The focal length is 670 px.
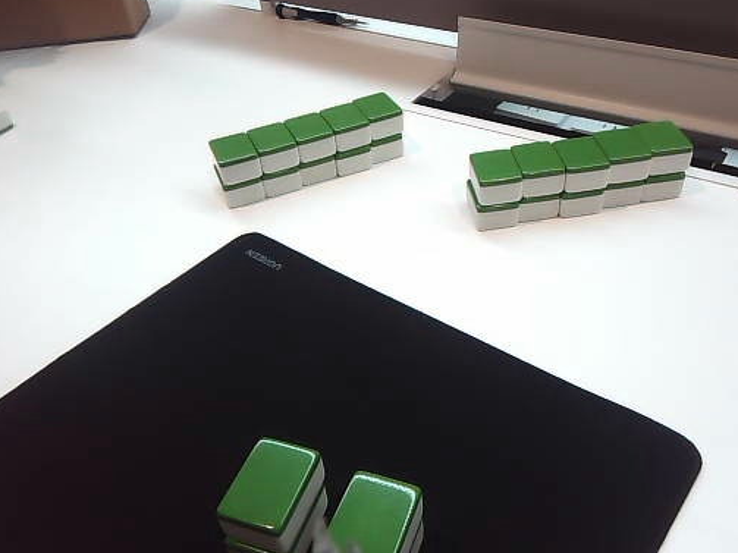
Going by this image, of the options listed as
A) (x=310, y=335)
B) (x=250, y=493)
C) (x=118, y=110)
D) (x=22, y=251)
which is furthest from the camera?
(x=118, y=110)

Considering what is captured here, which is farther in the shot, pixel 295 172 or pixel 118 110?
pixel 118 110

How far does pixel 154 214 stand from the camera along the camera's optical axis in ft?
1.891

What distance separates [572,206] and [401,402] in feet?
0.734

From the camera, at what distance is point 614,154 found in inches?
19.56

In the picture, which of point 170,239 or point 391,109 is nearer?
point 170,239

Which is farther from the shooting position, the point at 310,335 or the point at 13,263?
the point at 13,263

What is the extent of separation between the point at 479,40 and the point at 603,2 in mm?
128

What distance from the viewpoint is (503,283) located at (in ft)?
1.530

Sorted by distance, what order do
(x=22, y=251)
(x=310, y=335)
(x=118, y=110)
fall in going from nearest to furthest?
(x=310, y=335), (x=22, y=251), (x=118, y=110)

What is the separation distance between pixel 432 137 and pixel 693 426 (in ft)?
1.204

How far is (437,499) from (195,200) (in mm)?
359

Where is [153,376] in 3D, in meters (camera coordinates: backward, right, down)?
(-0.429, -0.136, 0.063)

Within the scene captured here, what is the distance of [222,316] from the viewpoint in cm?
46.5

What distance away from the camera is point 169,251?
0.535 m

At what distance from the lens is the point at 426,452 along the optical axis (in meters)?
0.363

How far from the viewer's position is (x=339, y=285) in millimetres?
477

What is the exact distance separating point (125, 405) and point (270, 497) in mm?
150

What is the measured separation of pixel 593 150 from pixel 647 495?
0.889 ft

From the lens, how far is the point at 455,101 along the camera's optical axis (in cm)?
68.4

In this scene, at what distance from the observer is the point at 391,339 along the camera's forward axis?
0.431 meters

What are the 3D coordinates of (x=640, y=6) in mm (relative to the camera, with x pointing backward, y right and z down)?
(-617, 252, -250)

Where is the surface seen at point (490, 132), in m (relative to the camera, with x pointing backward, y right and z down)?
(-0.630, 0.115, -0.136)
